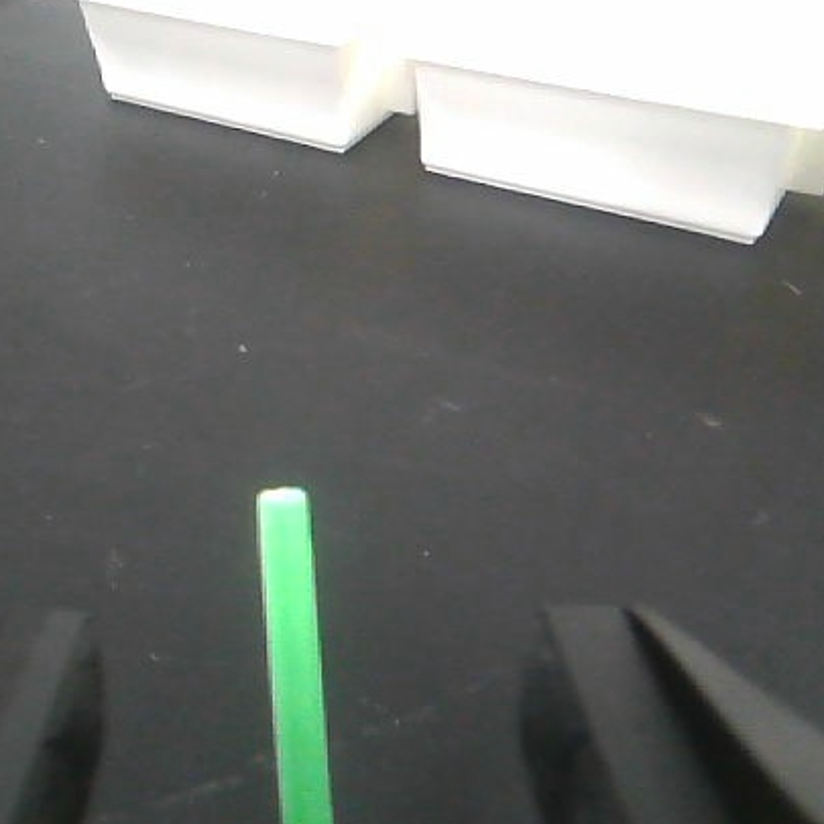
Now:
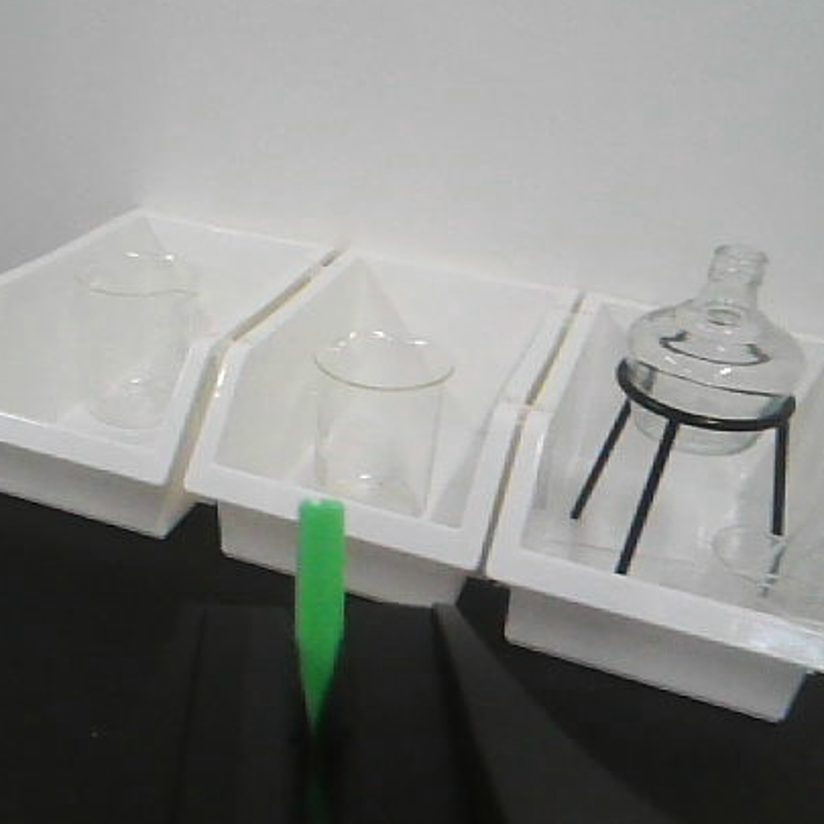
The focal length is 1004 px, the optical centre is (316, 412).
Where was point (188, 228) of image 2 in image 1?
out of view
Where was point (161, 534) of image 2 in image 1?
[341, 144]
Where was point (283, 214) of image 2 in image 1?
out of view
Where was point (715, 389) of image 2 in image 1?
out of view
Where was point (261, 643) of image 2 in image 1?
on the gripper
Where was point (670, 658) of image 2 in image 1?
out of view
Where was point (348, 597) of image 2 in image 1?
[603, 216]
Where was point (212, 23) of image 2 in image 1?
out of view
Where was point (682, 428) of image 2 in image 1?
out of view
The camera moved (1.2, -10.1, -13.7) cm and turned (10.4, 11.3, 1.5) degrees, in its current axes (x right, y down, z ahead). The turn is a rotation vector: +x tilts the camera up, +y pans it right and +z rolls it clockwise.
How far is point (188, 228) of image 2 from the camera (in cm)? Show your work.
Same point in image 1: out of view, so can't triangulate
Depth by eye ≈ 69.9 cm
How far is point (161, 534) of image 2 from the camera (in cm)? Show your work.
Same point in image 1: (341, 144)
Lens distortion: small
Corrected for the turn = (341, 144) rotated by (-10.4, -11.3, -1.5) degrees = (138, 332)
Disparity in y = 332 − 534 = -202 px
Pixels from centre = 332 − 412 = -80 px
Depth = (focal length × move down − pixels from centre × move ahead) / disparity = (1004 × (-10.1) − (-80) × (-13.7)) / (-202) = (-10140.4 − 1096) / (-202) = -11236.4 / (-202) = 55.6 cm
